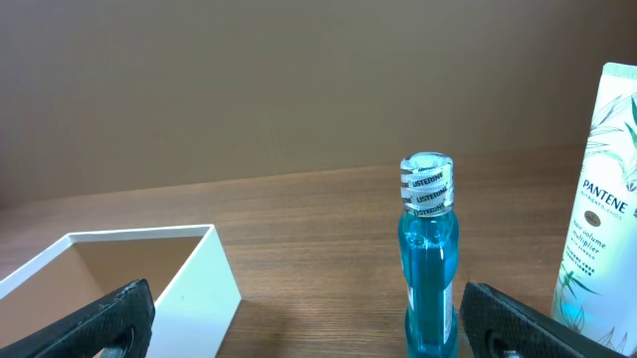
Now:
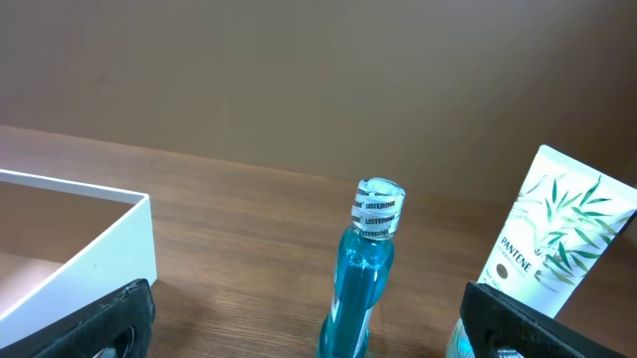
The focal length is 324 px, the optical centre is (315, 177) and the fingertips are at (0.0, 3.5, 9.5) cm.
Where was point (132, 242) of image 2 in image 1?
[209, 269]
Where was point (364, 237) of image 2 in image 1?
[421, 217]
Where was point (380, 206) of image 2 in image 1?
[428, 181]
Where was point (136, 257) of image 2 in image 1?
[216, 282]
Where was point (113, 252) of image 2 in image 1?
[194, 282]
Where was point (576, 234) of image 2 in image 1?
out of view
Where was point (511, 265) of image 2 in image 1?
[601, 209]
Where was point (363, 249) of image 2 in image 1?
[423, 229]
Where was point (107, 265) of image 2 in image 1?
[192, 295]
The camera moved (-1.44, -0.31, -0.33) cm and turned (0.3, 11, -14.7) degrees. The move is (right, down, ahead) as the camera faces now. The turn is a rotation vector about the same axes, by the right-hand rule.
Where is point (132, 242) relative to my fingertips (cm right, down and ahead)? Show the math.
Match in image 1: (209, 269)
Lens distortion: small
With the camera's turn undone = (209, 269) rotated by (-0.3, -11, 14.7) degrees = (112, 238)
Disparity in x = 112 − 132 = -20 px
Pixels from centre = 112 − 315 = -203 px
Depth = (focal length × move right − pixels from centre × move ahead) / disparity = (324 × (-1.44) − (-203) × (-0.33)) / (-20) = (-466.56 − 66.99) / (-20) = -533.55 / (-20) = 26.7 cm
Right of the camera = (x − centre x) × depth / focal length = (132 − 315) × 26.7 / 324 = -15.1 cm
Down from the camera = (y − centre y) × depth / focal length = (242 − 177) × 26.7 / 324 = 5.4 cm
From the fingertips = (right, down, depth) − fingertips = (-15.1, 5.4, 26.7) − (0.0, 3.5, 9.5) = (-15.1, 1.9, 17.2) cm
Would the fingertips close on that exact spot? no
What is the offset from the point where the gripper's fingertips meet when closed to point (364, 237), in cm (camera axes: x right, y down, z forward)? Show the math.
Match in image 1: (421, 217)
Lens distortion: small
With the camera's turn undone = (421, 217) rotated by (-0.3, -11, 14.7) degrees = (343, 234)
Disparity in x = 343 − 364 = -21 px
Pixels from centre = 343 − 315 = 28 px
Depth = (focal length × move right − pixels from centre × move ahead) / disparity = (324 × (-1.44) − 28 × (-0.33)) / (-21) = (-466.56 − (-9.24)) / (-21) = -457.32 / (-21) = 21.8 cm
Right of the camera = (x − centre x) × depth / focal length = (364 − 315) × 21.8 / 324 = 3.3 cm
Down from the camera = (y − centre y) × depth / focal length = (237 − 177) × 21.8 / 324 = 4.0 cm
From the fingertips = (right, down, depth) − fingertips = (3.3, 4.0, 21.8) − (0.0, 3.5, 9.5) = (3.3, 0.5, 12.3) cm
Would the fingertips close on that exact spot? no
